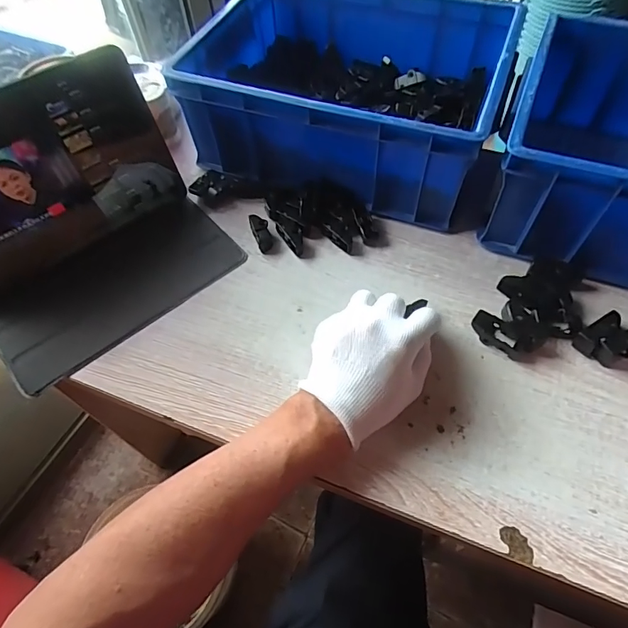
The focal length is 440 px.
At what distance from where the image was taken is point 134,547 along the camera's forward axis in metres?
0.276

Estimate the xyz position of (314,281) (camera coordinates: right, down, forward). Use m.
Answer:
(0.000, -0.034, 0.467)

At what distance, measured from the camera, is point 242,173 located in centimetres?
53.9

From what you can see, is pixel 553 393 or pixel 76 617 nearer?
pixel 76 617

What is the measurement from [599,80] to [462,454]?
470mm

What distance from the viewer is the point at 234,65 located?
0.558m

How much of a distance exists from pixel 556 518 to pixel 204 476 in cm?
26.8

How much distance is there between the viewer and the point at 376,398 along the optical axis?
34.2cm

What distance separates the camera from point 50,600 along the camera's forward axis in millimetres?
257

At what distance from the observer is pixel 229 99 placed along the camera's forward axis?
44.8cm

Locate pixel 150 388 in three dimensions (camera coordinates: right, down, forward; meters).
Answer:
(-0.152, 0.070, 0.407)

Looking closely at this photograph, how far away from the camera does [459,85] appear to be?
567mm

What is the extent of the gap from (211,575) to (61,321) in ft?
1.048

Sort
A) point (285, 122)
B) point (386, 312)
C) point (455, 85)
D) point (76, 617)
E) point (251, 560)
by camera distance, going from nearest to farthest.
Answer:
point (76, 617) < point (386, 312) < point (285, 122) < point (455, 85) < point (251, 560)

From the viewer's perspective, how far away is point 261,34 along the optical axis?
1.960ft

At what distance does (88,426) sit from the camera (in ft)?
3.638

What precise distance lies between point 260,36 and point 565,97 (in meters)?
0.402

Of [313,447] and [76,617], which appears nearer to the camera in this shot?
[76,617]

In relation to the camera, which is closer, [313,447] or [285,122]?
[313,447]

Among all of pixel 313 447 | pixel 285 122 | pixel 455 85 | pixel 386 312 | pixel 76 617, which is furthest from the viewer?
pixel 455 85

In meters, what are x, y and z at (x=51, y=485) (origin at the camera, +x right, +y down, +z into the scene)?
(-0.637, 0.417, 1.064)

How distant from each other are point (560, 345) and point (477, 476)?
153mm

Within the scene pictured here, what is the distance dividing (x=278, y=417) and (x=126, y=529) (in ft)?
0.415
